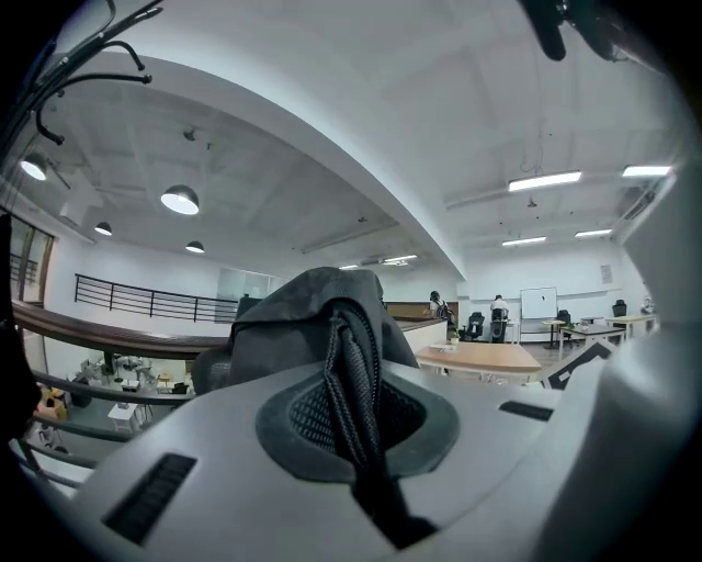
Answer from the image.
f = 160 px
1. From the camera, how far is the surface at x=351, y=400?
It's about 0.08 m away.
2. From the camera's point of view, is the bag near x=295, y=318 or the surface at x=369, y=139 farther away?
The surface at x=369, y=139 is further away.
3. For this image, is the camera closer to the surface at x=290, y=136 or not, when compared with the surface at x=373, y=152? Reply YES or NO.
YES.
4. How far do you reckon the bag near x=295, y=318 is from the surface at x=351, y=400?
My estimate is 0.07 m.
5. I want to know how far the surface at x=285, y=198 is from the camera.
Approximately 3.34 m.
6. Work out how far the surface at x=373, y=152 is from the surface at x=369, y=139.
Estimated: 0.13 m.
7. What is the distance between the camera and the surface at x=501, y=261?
The depth is 4.15 m.
